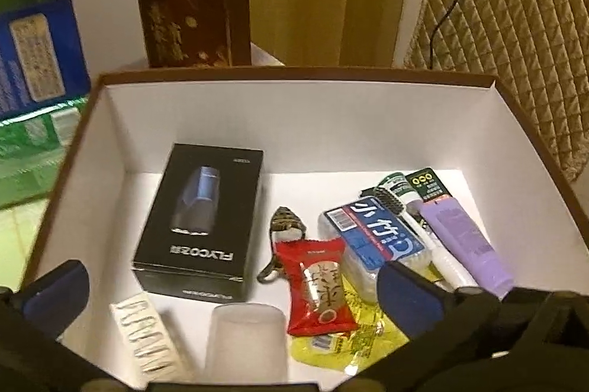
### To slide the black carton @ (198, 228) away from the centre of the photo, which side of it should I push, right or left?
right

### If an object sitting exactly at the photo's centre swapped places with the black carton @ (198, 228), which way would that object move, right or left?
left

